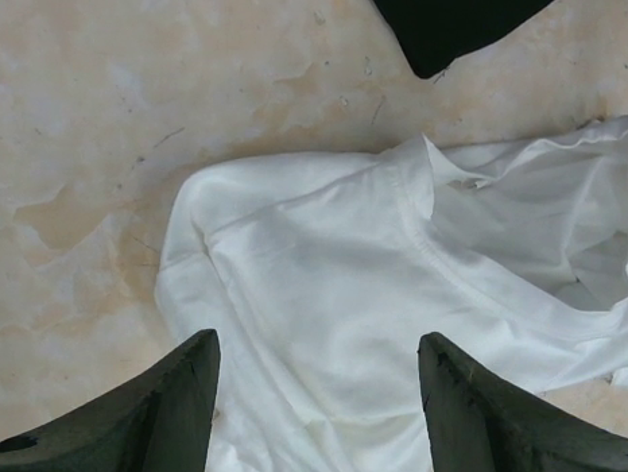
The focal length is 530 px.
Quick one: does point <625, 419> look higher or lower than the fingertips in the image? lower
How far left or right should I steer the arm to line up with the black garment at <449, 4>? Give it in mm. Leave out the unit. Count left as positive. -75
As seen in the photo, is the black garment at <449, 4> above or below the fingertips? above
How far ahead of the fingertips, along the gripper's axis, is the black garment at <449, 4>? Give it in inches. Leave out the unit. 9.6
